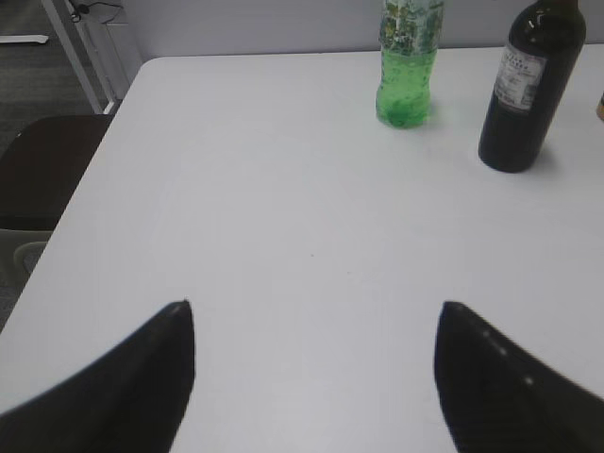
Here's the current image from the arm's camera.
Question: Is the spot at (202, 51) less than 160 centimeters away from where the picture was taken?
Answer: Yes.

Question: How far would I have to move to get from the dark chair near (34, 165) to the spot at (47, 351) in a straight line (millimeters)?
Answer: 551 millimeters.

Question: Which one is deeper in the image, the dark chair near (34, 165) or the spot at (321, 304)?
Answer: The dark chair near (34, 165).

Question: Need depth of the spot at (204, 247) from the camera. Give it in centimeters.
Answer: 42.7 centimeters.

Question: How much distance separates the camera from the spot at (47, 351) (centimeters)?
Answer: 36.5 centimeters.

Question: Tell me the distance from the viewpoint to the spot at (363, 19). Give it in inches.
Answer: 24.5 inches.

